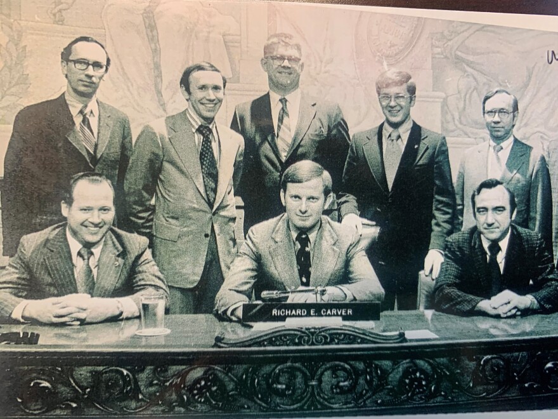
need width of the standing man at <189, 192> approximately 0.42 m
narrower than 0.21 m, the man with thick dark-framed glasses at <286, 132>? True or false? false
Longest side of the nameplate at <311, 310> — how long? approximately 0.54 m
